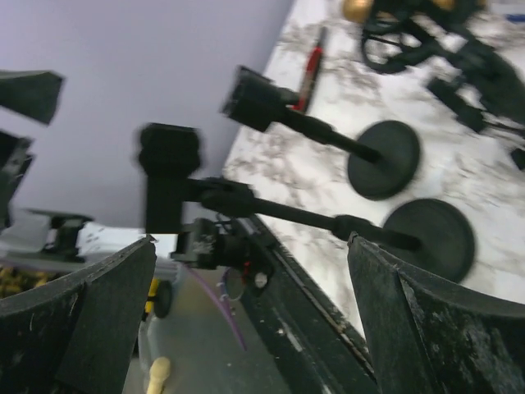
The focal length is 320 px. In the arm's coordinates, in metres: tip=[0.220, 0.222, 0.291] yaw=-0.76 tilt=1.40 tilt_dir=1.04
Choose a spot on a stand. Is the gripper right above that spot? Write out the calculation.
Stand: pixel (383, 160)
Where the gripper would land: (492, 288)
Error right in the picture: about -0.076 m
Error up in the picture: about 0.170 m
Picture right, in the arm's axes = (cos(yaw), sin(yaw)) = (cos(-0.76), sin(-0.76)) = (0.725, -0.689)
Picture up, in the arm's axes = (-sin(yaw), cos(yaw)) = (0.689, 0.725)
Move = error right * picture right + error up * picture up = -0.076 * (0.725, -0.689) + 0.170 * (0.689, 0.725) = (0.062, 0.176) m
New position = tip + move = (0.220, 0.222) + (0.062, 0.176) = (0.282, 0.398) m
Distance to move = sqrt(0.062^2 + 0.176^2) = 0.187 m
Lined up (within 0.02 m)? 0.187 >= 0.02, so no
